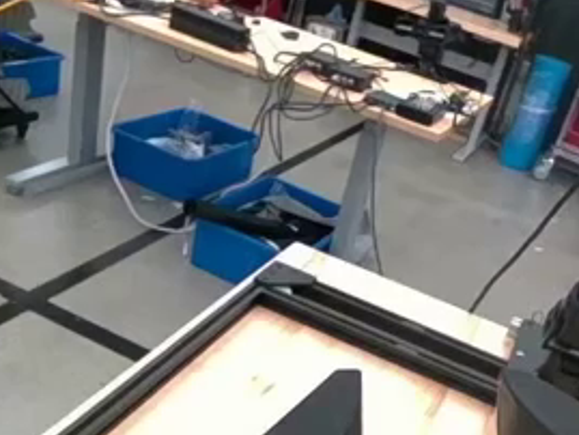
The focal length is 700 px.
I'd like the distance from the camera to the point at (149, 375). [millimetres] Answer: 671 millimetres
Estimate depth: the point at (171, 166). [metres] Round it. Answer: 2.93 metres
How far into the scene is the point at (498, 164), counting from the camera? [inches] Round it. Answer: 179 inches
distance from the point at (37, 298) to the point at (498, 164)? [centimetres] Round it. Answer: 324 centimetres
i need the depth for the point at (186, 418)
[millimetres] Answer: 642 millimetres
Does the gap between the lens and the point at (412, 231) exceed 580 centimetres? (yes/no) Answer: no
